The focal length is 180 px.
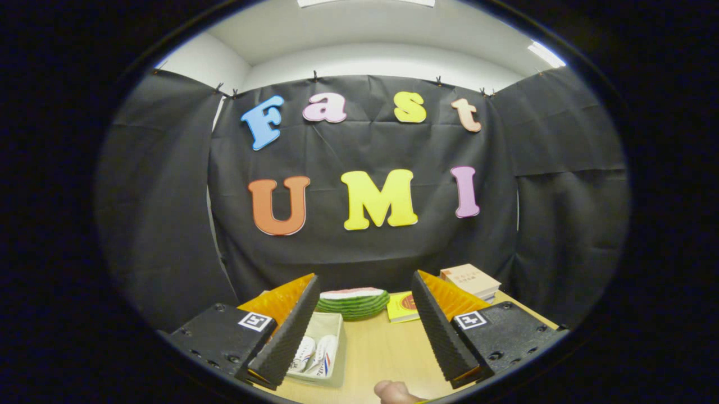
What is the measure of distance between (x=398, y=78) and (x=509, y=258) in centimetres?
156.0

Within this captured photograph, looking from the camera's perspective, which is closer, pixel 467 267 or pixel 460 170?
pixel 467 267

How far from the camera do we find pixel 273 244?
0.777 m

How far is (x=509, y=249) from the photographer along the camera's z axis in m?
0.875

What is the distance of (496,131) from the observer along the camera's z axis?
86.3 cm

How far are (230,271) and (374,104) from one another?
4.410 feet

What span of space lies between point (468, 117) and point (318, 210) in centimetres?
107.3

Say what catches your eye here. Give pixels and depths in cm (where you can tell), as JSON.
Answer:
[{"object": "striped green watermelon-slice toy", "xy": [353, 303], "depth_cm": 52.5}, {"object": "wooden tabletop", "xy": [387, 348]}, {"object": "pale open-topped storage box", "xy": [328, 351]}]

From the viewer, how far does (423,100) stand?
0.862 metres

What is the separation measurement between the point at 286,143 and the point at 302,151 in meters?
0.107

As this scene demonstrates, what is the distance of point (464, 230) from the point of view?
86.3 cm

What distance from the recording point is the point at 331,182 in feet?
2.678

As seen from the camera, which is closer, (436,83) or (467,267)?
(467,267)

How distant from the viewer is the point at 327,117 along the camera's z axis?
0.818 metres

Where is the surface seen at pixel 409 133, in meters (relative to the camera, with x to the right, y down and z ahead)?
(0.230, -0.418, 0.846)

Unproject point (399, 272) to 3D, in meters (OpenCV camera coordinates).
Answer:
(0.175, 0.395, 0.830)

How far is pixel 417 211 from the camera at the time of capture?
0.847m
